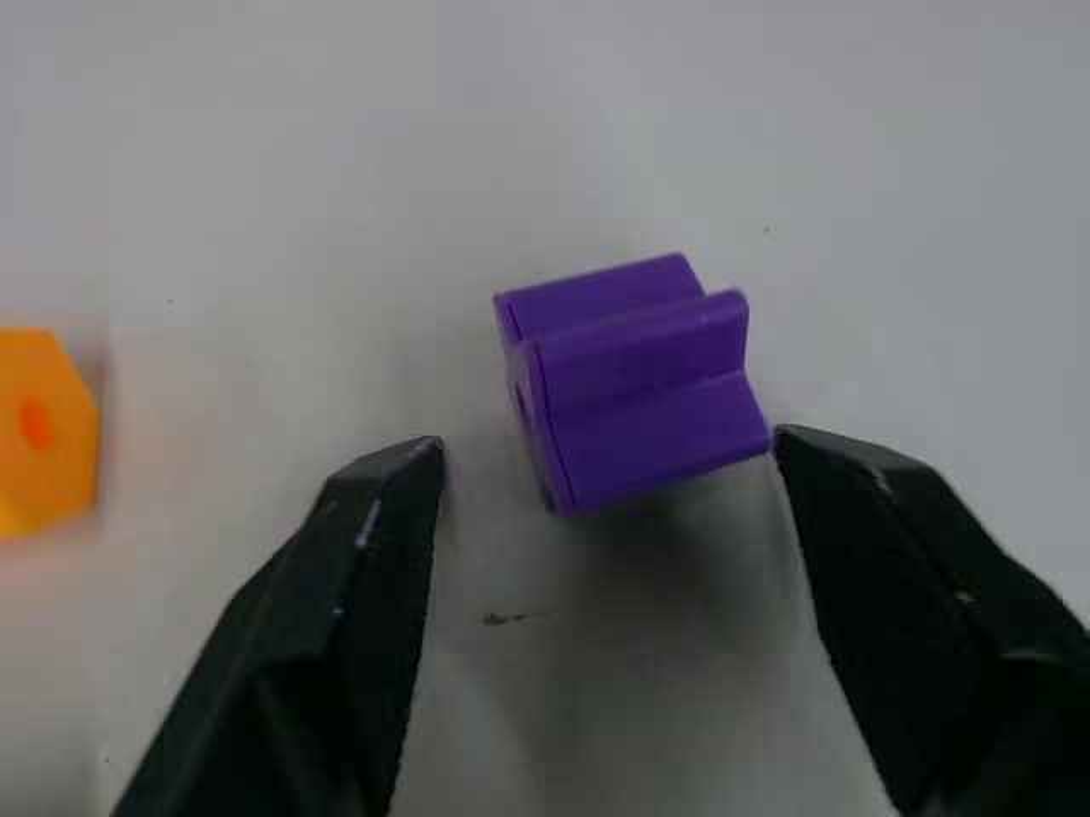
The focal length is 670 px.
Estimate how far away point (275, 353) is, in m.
0.12
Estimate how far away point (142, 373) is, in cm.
11.2
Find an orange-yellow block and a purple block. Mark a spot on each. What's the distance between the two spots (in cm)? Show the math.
Orange-yellow block: at (46, 407), depth ≈ 9.6 cm
Purple block: at (634, 400), depth ≈ 9.1 cm
Offset in the image plane ≈ 8.5 cm
Depth offset = 9.6 − 9.1 = 0.5 cm
Distance = √(offset in the image plane² + depth offset²) = √(8.5² + 0.5²) = 8.5 cm
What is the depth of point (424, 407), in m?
0.11
